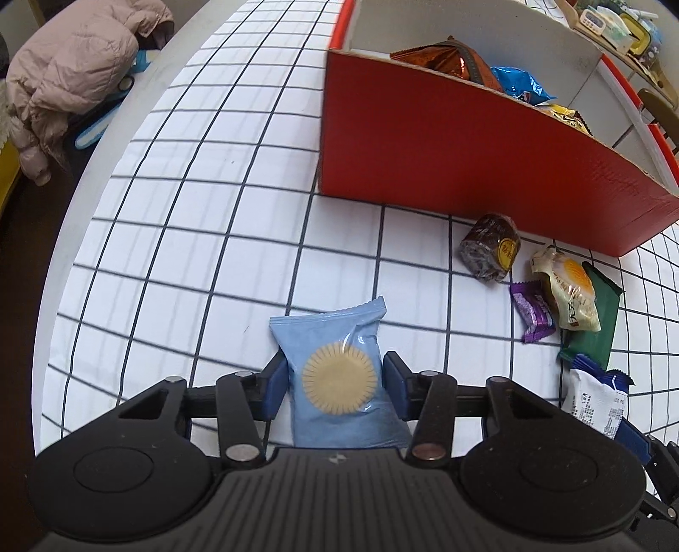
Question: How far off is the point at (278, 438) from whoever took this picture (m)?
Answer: approx. 0.15 m

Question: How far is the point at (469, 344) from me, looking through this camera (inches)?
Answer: approx. 7 in

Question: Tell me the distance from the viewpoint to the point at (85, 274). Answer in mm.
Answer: approx. 173 mm

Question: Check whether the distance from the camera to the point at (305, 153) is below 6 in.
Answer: no

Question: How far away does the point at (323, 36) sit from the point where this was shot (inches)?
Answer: approx. 11 in

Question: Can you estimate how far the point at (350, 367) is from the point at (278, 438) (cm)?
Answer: approx. 6 cm

